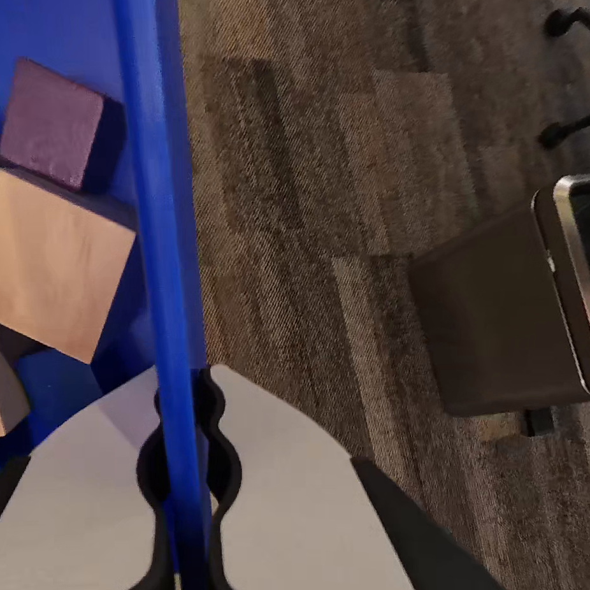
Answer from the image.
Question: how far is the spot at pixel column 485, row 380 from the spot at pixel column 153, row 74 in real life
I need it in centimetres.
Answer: 126.9 centimetres

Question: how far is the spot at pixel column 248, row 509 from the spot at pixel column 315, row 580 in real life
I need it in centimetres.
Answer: 1.6 centimetres

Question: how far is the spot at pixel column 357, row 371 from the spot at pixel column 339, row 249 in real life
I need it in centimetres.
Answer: 29.8 centimetres

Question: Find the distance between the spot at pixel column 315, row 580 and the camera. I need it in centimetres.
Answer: 6.7 centimetres

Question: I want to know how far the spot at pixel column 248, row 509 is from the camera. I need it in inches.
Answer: 3.1 inches

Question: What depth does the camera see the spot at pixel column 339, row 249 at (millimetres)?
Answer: 1340 millimetres

